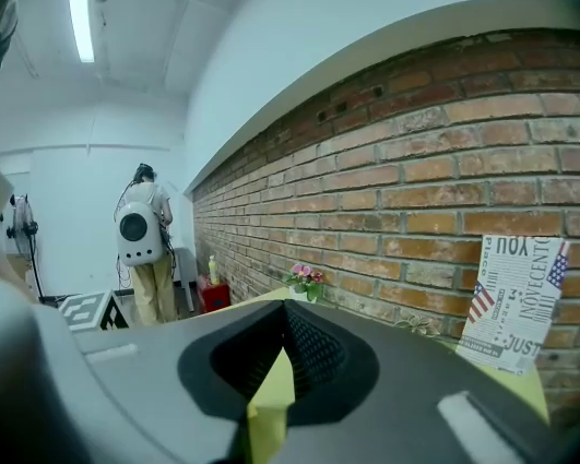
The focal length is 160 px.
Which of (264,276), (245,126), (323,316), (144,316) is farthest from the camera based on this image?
(144,316)

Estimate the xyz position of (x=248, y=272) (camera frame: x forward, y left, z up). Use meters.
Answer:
(0.946, 0.244, -0.240)

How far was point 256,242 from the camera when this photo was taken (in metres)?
0.850

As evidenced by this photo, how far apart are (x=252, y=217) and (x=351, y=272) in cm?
58.0

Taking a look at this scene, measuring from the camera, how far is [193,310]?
1.603 m

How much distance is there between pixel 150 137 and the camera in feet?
5.840

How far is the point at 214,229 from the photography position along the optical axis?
1.415 metres

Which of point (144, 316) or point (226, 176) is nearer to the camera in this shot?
point (226, 176)

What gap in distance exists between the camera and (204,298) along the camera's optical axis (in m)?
1.141

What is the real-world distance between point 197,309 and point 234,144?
5.771 ft

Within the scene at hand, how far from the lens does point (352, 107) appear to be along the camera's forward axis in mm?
390

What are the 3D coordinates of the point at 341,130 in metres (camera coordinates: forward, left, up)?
(0.429, -0.154, 0.300)

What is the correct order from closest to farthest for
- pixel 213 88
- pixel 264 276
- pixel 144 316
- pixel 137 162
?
pixel 264 276, pixel 213 88, pixel 144 316, pixel 137 162

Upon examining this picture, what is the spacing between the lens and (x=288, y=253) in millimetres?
660

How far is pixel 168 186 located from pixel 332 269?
2.595 metres

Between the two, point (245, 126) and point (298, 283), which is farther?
point (245, 126)

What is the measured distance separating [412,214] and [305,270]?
0.318 metres

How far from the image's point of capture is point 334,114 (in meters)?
0.436

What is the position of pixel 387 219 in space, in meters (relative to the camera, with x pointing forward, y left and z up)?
(0.373, -0.240, 0.028)

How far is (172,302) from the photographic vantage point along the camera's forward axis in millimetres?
1344

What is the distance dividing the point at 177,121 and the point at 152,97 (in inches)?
24.63

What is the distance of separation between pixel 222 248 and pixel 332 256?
1036 mm
